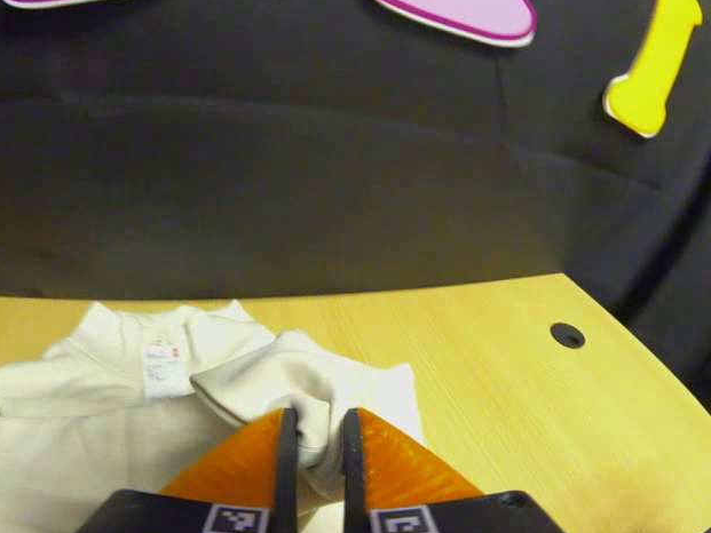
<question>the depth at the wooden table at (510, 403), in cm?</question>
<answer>30.6</answer>
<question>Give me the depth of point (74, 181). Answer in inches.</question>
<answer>7.7</answer>
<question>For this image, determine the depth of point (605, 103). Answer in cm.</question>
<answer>24.9</answer>
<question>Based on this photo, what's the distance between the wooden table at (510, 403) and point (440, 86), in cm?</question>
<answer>31.1</answer>
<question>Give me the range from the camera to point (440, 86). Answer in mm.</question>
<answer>210</answer>
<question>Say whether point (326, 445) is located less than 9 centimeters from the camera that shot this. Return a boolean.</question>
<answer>False</answer>
